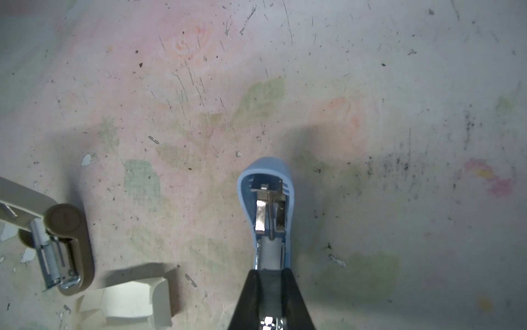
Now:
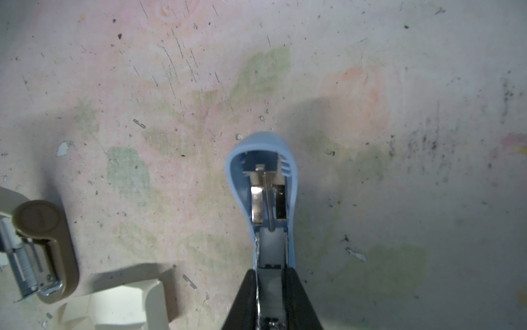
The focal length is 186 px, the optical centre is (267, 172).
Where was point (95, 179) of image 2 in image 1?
[113, 187]
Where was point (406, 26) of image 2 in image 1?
[383, 64]
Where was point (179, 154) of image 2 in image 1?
[187, 168]
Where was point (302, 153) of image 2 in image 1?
[292, 169]
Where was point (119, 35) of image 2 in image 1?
[140, 64]
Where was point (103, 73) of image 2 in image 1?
[125, 96]
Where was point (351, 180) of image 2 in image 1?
[334, 195]
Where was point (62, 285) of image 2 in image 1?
[80, 279]
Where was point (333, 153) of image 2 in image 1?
[319, 170]
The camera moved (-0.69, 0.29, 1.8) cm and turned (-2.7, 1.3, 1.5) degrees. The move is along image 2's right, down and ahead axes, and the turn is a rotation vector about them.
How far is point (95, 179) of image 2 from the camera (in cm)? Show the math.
Match in image 1: (113, 187)
Lens distortion: small
Corrected for the turn = (113, 187) rotated by (2.7, -1.3, -1.5) degrees = (107, 183)
Disparity in x = 107 − 95 = 12 px
Pixels from centre = 107 − 267 = -160 px
Depth = (focal length × move right − pixels from centre × move ahead) / disparity = (186 × (-0.69) − (-160) × 1.8) / 12 = (-128.34 − (-288)) / 12 = 159.66 / 12 = 13.3 cm
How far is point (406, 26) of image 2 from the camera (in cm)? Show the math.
Match in image 1: (383, 64)
Lens distortion: small, but non-square pixels can throw off triangulation
Estimated depth ≈ 11.5 cm
